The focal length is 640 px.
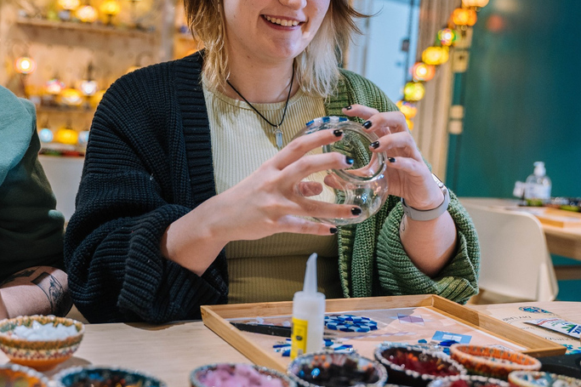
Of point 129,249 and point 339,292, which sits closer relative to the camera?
point 129,249

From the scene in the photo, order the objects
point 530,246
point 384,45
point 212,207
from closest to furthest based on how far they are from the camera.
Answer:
point 212,207 < point 530,246 < point 384,45

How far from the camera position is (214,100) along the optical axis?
4.73 feet

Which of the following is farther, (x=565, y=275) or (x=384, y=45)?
(x=384, y=45)

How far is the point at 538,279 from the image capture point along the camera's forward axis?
2.75 meters

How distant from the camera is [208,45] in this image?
146 cm

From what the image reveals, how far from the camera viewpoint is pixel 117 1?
5.76 meters

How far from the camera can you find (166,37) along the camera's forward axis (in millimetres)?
5971

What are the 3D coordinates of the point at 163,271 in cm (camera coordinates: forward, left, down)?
(109, 22, 13)

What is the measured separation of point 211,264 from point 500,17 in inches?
183

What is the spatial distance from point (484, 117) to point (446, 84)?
54 centimetres

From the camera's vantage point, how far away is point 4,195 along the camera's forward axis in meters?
1.24

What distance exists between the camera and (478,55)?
5439 millimetres

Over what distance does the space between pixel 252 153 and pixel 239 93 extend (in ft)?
0.50

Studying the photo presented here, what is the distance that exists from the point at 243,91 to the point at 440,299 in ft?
2.13

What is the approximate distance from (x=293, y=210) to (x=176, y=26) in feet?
17.7

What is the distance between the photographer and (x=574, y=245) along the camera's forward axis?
8.84 ft

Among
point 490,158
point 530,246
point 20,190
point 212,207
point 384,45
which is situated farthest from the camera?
point 384,45

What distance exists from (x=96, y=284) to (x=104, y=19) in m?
5.06

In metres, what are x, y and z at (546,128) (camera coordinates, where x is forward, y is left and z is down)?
(4.55, -1.83, -0.47)

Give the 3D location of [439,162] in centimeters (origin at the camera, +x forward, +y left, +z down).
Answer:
(572, -133, -28)

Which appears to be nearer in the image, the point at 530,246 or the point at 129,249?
the point at 129,249

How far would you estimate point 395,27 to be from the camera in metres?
6.52
